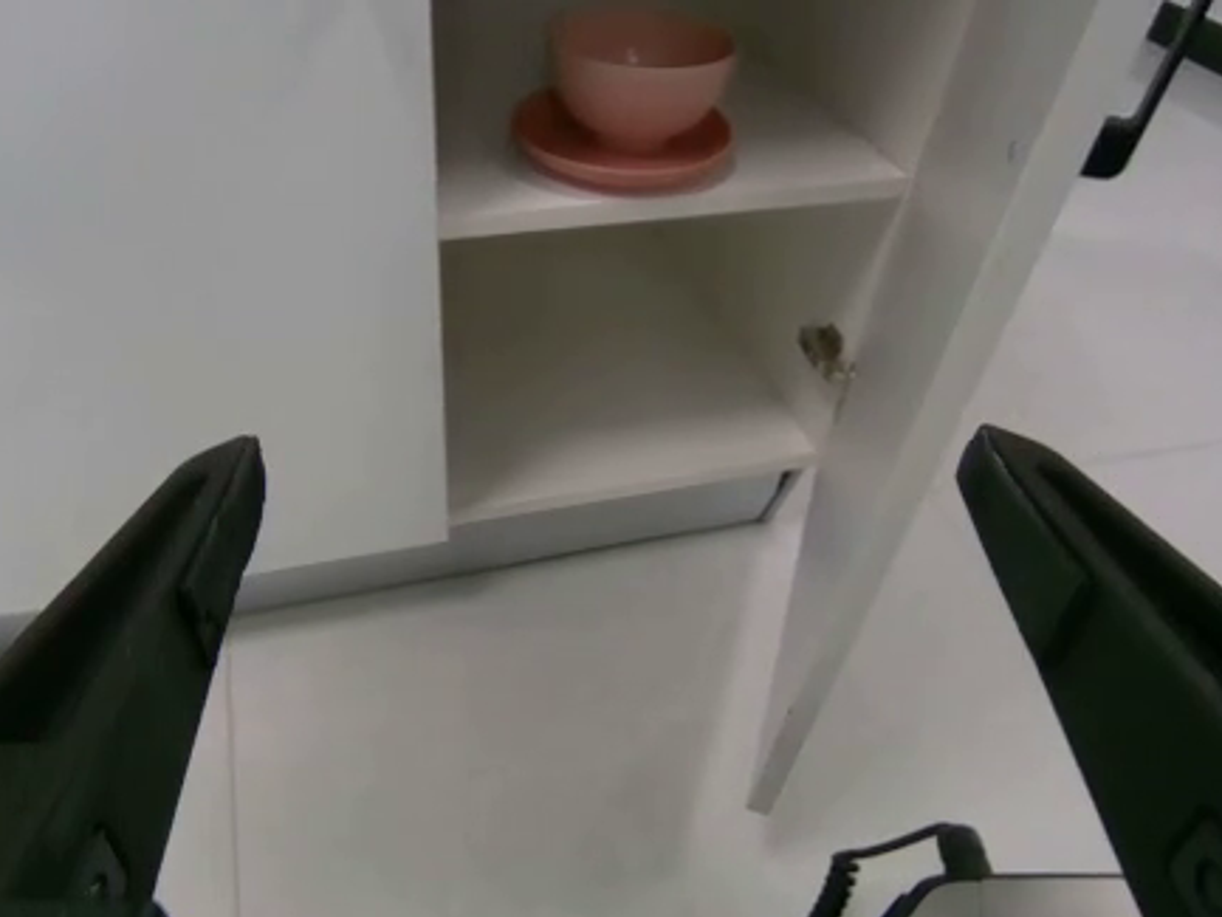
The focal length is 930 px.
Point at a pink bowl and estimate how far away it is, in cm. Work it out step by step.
Pixel: (664, 80)
Opposite edges: (557, 80), (726, 80)
Apparent size = 726 - 557 = 169 px
Physical size ≈ 12.3 cm
Depth = focal length * physical size / apparent size = 930 * 12.3 / 169 = 67.7 cm
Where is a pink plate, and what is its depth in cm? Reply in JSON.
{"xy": [565, 150], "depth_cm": 68.6}
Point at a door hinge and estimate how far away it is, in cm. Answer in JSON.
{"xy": [822, 339], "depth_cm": 85.2}
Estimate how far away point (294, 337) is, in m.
0.649
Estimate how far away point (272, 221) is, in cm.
59.0
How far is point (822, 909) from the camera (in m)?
0.710
